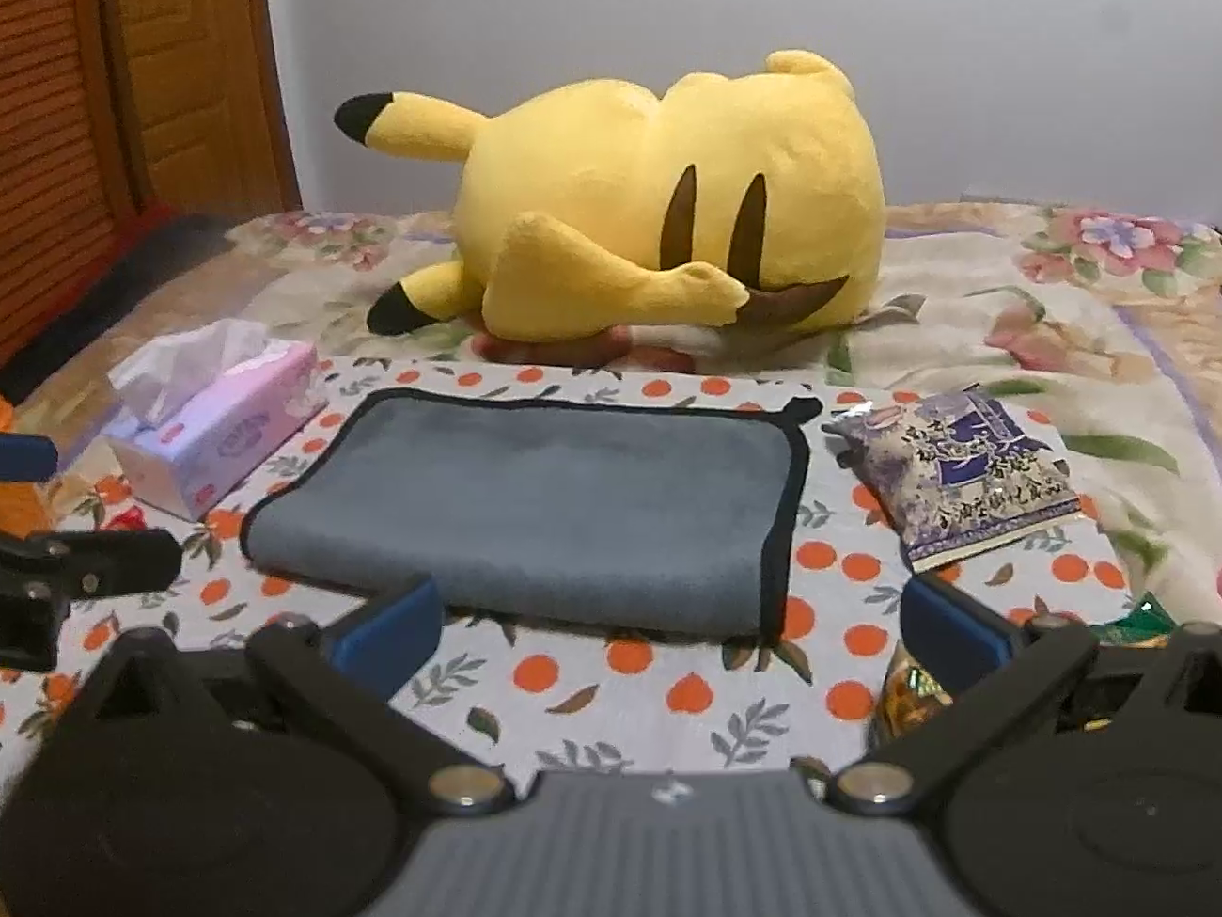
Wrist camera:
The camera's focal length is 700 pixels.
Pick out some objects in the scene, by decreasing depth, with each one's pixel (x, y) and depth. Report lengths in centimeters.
- yellow Pikachu plush toy: [587, 208]; 54.1 cm
- pink tissue box: [182, 466]; 36.0 cm
- gray cloth: [681, 520]; 35.4 cm

